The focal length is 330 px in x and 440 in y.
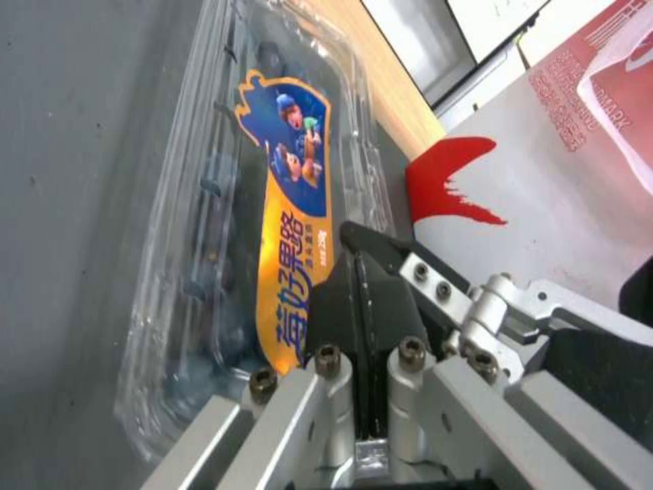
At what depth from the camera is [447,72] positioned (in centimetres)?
295.2

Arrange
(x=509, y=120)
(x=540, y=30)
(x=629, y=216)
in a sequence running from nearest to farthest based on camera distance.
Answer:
(x=629, y=216)
(x=509, y=120)
(x=540, y=30)

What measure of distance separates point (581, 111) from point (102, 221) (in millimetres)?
313

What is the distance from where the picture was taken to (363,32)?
469 mm

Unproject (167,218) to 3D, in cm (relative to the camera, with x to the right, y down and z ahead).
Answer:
(-6.4, -0.9, 13.3)

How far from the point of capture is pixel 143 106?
0.14 metres

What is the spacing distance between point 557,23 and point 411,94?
275.1 cm

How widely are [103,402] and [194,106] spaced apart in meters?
0.11

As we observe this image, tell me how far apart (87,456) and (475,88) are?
319.1cm

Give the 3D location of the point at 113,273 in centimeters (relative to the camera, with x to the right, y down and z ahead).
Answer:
(-7.2, 0.6, 11.1)

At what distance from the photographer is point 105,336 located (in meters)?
0.10

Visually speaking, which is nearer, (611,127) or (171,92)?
(171,92)

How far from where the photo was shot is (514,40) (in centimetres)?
256.7

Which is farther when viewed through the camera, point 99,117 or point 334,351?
point 99,117

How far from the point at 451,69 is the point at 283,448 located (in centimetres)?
330.9

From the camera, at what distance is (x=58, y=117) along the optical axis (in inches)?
4.52

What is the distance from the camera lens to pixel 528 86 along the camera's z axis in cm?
30.6

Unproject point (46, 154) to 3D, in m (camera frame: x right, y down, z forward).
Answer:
(-0.092, -0.023, 0.108)

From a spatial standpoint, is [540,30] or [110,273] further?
[540,30]

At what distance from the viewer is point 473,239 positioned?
27.5cm

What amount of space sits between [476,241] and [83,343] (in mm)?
264

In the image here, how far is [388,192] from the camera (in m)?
0.32

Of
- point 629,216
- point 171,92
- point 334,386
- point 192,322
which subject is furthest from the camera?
point 629,216
